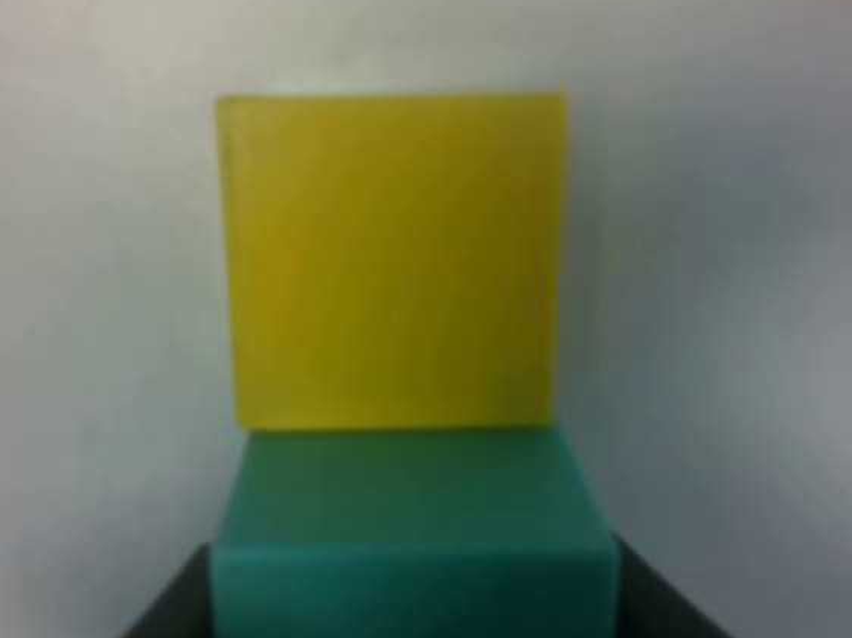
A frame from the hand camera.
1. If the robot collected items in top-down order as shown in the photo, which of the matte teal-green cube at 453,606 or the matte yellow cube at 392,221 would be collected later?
The matte teal-green cube.
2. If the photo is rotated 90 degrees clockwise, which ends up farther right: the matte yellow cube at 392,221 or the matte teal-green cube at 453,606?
The matte yellow cube.
